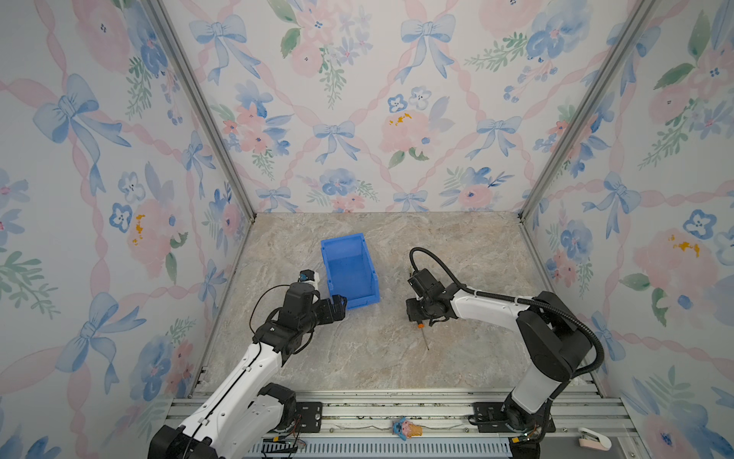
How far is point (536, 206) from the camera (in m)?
1.179
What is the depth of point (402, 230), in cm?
117.6
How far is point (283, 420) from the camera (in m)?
0.666
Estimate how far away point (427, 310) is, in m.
0.775
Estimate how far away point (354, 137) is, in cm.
98.9
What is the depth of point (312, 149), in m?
1.026
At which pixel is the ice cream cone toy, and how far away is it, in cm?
(405, 429), 71.1 cm
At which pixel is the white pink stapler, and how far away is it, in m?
(588, 438), 0.709 m
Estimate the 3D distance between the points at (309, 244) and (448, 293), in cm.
63.0
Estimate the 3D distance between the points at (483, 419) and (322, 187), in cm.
94.1
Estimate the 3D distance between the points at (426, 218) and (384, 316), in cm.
48.6
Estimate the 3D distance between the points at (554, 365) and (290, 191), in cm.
103.7
